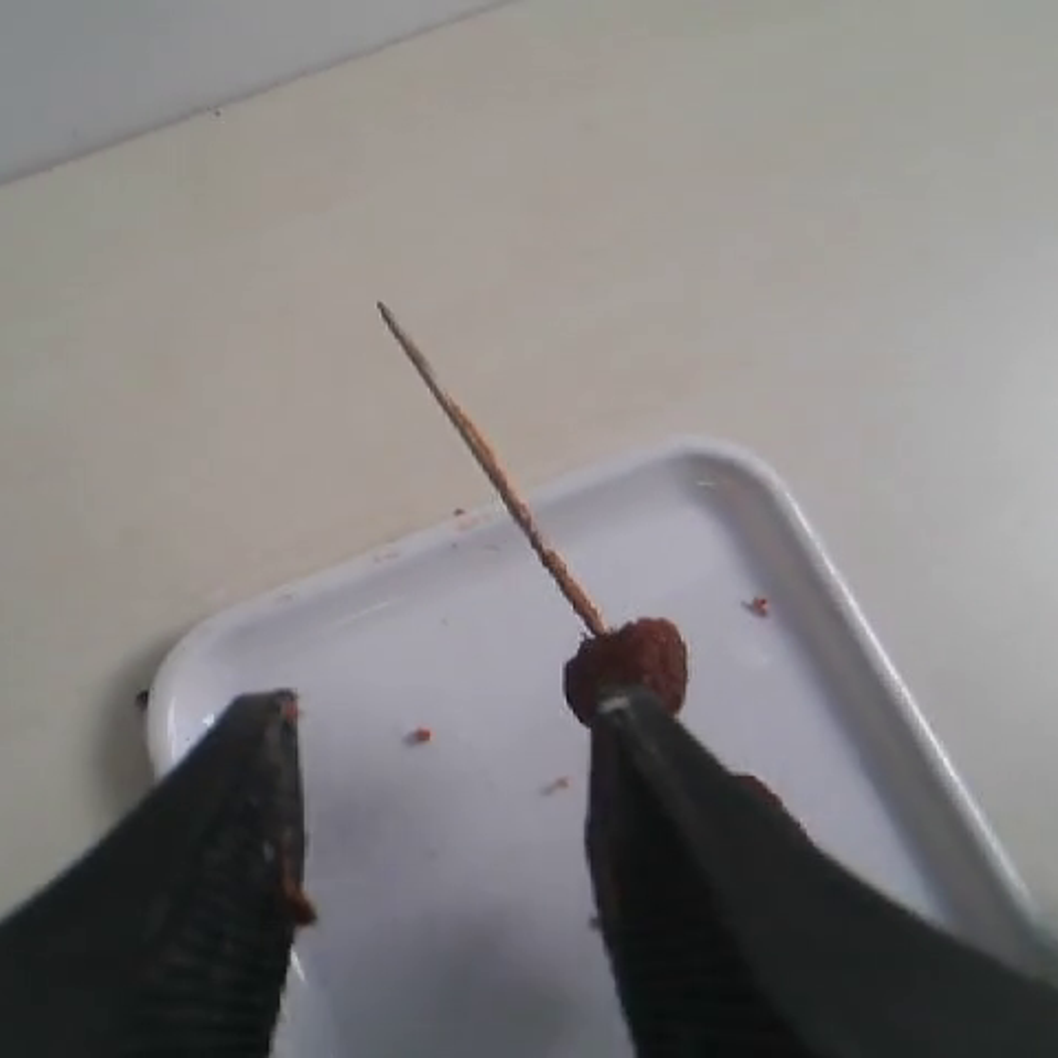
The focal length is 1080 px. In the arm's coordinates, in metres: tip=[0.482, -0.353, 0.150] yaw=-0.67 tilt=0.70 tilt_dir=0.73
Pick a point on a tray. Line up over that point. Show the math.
Tray: at (834, 640)
Where the gripper would land: (342, 815)
Gap right in the picture ≈ 0.143 m
Gap up in the picture ≈ 0.050 m
Picture right, in the arm's axes = (cos(yaw), sin(yaw)) = (cos(-0.67), sin(-0.67)) = (0.784, -0.621)
Picture up, in the arm's axes = (-sin(yaw), cos(yaw)) = (0.621, 0.784)
Move = gap right × picture right + gap up × picture up = 0.143 × (0.784, -0.621) + 0.050 × (0.621, 0.784) = (0.143, -0.050) m
Target = tip + move = (0.482, -0.353) + (0.143, -0.050) = (0.625, -0.403) m
Distance to move = √(0.143² + (-0.050)²) = 0.151 m
Lined up before moving (within 0.02 m)? 0.151 ≥ 0.02, so no
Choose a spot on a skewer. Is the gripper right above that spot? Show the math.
Skewer: at (483, 459)
Where the gripper would land: (342, 815)
Gap right in the picture ≈ 0.041 m
Gap up in the picture ≈ 0.104 m
Picture right, in the arm's axes = (cos(yaw), sin(yaw)) = (cos(-0.67), sin(-0.67)) = (0.784, -0.621)
Picture up, in the arm's axes = (-sin(yaw), cos(yaw)) = (0.621, 0.784)
Move = gap right × picture right + gap up × picture up = 0.041 × (0.784, -0.621) + 0.104 × (0.621, 0.784) = (0.097, 0.056) m
Target = tip + move = (0.482, -0.353) + (0.097, 0.056) = (0.579, -0.297) m
Distance to move = √(0.097² + 0.056²) = 0.112 m
Lined up (within 0.02 m)? 0.112 ≥ 0.02, so no
